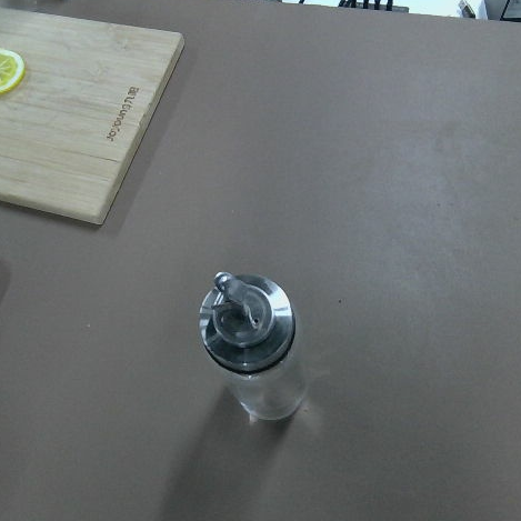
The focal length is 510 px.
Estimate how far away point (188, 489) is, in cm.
39.2
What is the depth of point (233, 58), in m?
0.564
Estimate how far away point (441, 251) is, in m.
0.446
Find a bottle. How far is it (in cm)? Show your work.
Location: (247, 318)
Endpoints: (208, 352), (294, 338)
Size in pixels = sqrt((294 - 208)^2 + (352 - 338)^2) = 87 px
Actual size ≈ 4.6 cm
Distance = focal length * actual size / size in pixels = 510 * 4.6 / 87 = 27.0 cm
